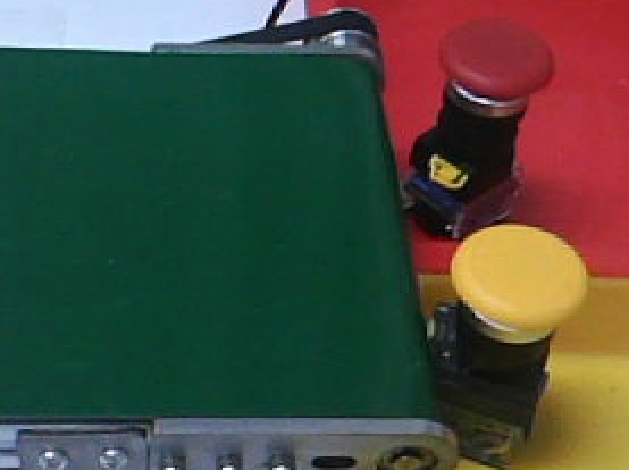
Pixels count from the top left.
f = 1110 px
1. With y measured downward from the top of the image, whose center has the lower y number, the red button located at <496, 57> or the yellow cap located at <521, 275>?
the red button
2. Where, right or left, would the yellow cap located at <521, 275> be in a left-right mirrored copy of the picture?
left
3. If someone blew on the red button located at <496, 57> from the side facing away from the middle of the photo, which way would it drift in the image, left or right?
left
